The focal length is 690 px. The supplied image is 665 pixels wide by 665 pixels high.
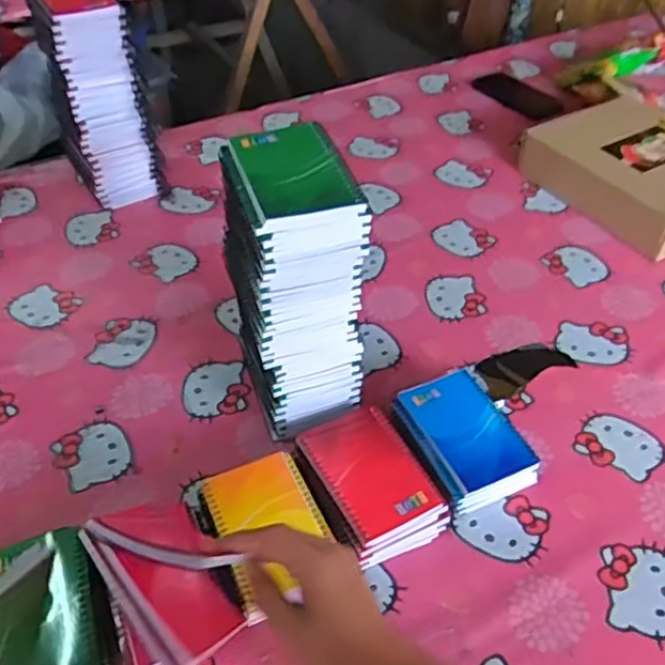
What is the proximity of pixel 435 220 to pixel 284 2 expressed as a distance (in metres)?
1.661

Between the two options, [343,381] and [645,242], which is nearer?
[343,381]

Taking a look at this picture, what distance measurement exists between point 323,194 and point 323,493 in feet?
0.922

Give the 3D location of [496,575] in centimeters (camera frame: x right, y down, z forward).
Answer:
(14.6, 21.7, 61.4)

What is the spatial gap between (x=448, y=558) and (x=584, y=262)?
489mm

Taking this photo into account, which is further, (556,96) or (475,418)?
(556,96)

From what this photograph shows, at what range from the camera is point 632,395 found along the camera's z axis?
29.84 inches

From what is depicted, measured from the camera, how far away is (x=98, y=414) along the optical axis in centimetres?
74.7

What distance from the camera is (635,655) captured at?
0.565 meters

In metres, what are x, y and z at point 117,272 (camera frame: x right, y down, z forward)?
(-0.288, -0.081, 0.923)

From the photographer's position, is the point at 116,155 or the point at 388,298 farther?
the point at 116,155

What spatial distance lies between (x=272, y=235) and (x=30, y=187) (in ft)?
2.403

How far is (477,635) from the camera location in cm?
57.5

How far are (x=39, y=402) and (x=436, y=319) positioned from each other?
0.473m

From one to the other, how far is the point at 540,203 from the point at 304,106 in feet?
1.605

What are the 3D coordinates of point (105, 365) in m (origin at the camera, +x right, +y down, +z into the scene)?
(-0.263, 0.038, 0.800)

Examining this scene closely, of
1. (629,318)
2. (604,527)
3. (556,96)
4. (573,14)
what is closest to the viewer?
(604,527)

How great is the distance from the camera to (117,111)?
3.119 ft

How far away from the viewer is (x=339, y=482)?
0.636 meters

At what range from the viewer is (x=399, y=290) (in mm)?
890

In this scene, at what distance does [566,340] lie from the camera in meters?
0.827

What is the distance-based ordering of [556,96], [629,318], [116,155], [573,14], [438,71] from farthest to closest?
1. [573,14]
2. [438,71]
3. [556,96]
4. [116,155]
5. [629,318]

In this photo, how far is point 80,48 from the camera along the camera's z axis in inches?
34.87
